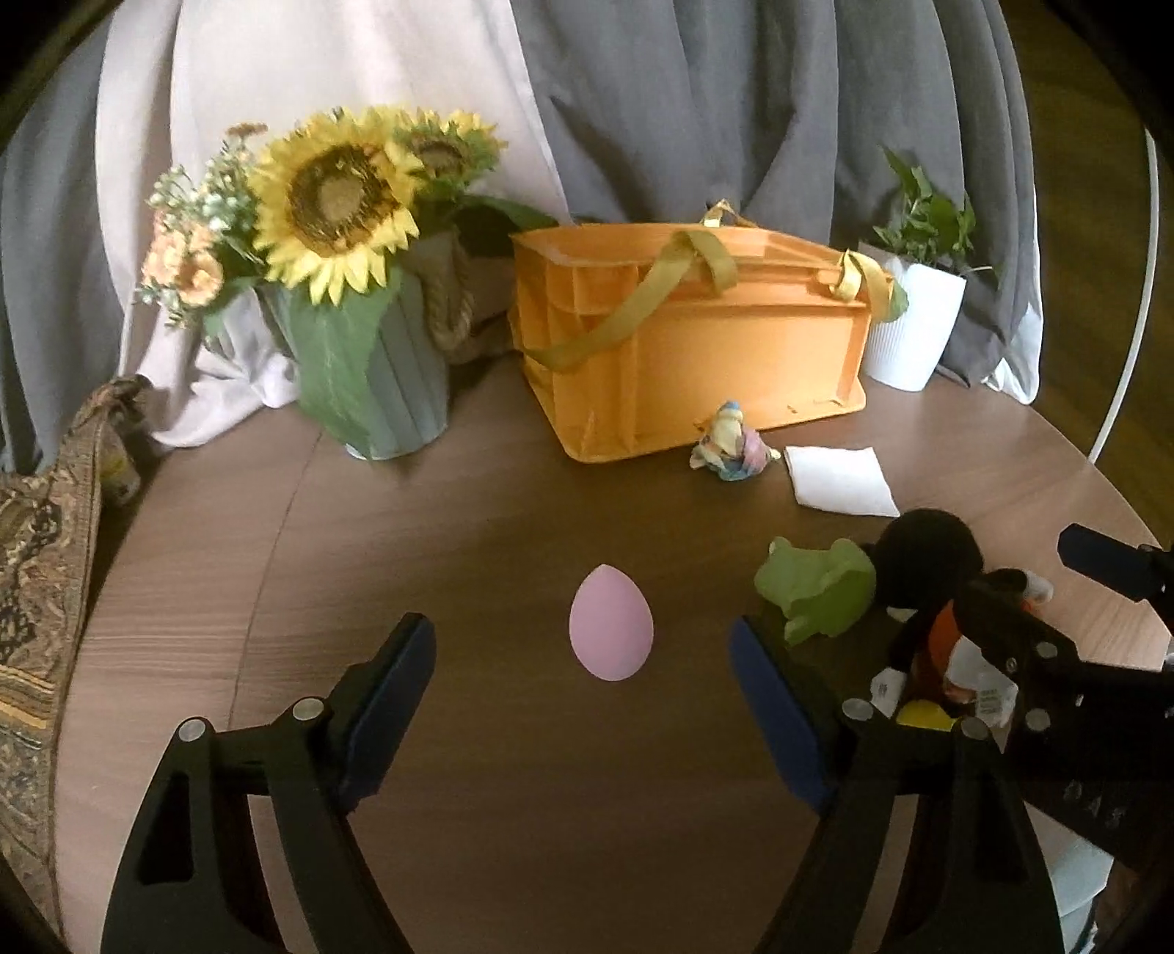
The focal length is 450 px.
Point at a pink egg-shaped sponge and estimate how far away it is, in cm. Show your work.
Position in the image: (610, 623)
Edges: (576, 656), (643, 595)
Apparent size = sqrt((643 - 576)^2 + (656 - 595)^2) = 91 px
Actual size ≈ 4.0 cm
Distance = focal length * actual size / apparent size = 450 * 4.0 / 91 = 19.8 cm
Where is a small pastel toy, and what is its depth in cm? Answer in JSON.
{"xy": [729, 444], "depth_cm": 27.7}
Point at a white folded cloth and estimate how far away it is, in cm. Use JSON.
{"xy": [841, 478], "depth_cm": 28.9}
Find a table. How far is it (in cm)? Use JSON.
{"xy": [439, 529], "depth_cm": 27.2}
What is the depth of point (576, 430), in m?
0.304
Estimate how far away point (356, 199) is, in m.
0.165
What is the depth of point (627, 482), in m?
0.298
